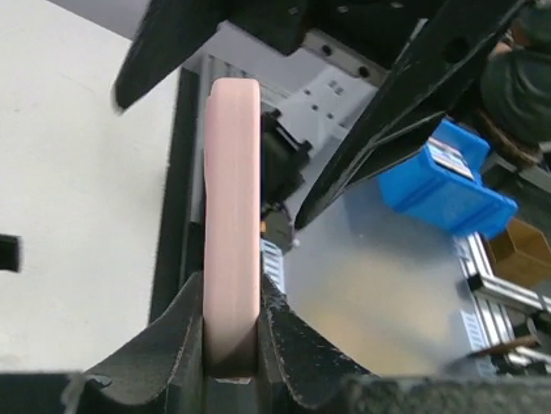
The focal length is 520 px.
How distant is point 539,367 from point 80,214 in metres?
0.69

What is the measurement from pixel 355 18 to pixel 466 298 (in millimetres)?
721

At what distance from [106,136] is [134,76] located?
0.42 meters

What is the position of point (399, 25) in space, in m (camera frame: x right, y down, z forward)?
(0.052, -0.076, 0.222)

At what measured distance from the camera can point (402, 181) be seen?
2.814 ft

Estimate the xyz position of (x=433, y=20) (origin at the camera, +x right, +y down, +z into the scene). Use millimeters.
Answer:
(53, -62, 177)

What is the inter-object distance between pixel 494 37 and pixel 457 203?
0.74m

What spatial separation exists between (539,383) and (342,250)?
0.71 m

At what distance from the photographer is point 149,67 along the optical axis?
206mm

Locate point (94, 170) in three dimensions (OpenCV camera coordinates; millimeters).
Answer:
(-202, -40, 561)

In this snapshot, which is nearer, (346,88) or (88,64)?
(346,88)

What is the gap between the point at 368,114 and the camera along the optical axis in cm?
18.9

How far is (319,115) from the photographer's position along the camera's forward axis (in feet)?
1.77

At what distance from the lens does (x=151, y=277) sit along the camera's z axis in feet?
1.72

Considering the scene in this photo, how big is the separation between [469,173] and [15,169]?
2.472 ft

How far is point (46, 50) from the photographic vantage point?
62.2 cm

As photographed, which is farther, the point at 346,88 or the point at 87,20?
the point at 87,20

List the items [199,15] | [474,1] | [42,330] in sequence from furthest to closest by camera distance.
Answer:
[42,330] → [199,15] → [474,1]

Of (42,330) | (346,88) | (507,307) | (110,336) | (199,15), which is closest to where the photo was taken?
(199,15)

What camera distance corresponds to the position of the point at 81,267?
0.48m

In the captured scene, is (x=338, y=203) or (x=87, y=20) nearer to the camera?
(x=87, y=20)

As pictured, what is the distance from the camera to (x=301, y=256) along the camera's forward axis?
2.228ft

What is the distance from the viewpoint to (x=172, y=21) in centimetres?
20.2
